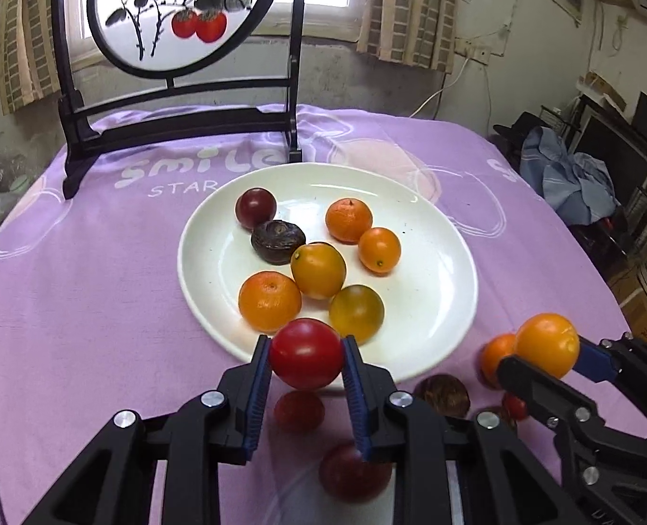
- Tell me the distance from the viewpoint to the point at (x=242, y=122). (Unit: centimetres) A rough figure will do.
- 37 cm, roughly.
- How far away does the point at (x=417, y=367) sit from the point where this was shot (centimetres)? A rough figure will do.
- Depth: 17 cm.
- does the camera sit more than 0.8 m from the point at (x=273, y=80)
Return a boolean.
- false
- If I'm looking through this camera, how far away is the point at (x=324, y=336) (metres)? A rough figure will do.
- Roughly 0.11 m.
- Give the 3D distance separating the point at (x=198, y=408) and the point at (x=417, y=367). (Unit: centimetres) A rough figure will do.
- approx 14 cm
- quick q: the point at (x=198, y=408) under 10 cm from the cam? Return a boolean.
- true
